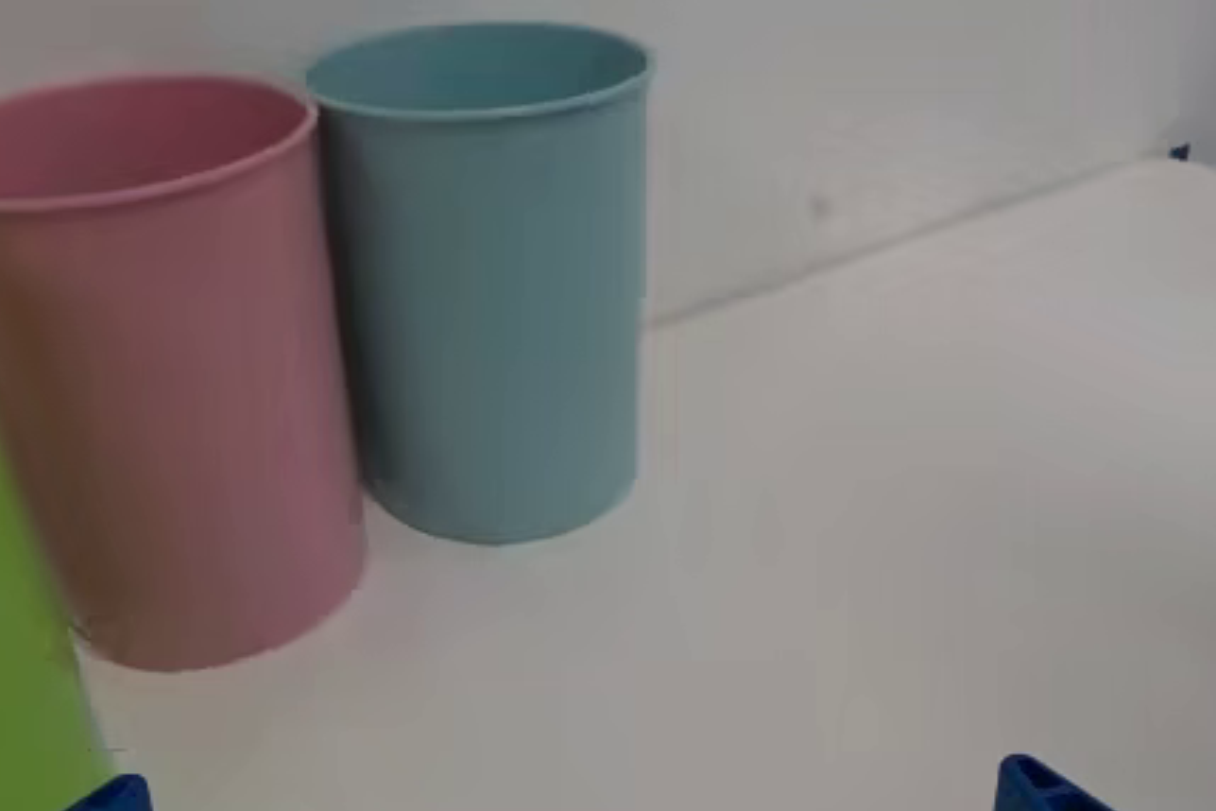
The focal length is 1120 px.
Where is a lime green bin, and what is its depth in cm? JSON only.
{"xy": [1, 721], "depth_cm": 34.2}
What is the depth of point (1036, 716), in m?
0.463
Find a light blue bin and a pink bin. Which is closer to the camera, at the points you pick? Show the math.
Light blue bin: pixel (488, 236), depth ≈ 47.8 cm
Pink bin: pixel (151, 319), depth ≈ 40.8 cm
Compare the depths: 40.8 < 47.8
Closer: pink bin
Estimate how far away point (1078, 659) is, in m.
0.491
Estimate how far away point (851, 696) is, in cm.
47.9
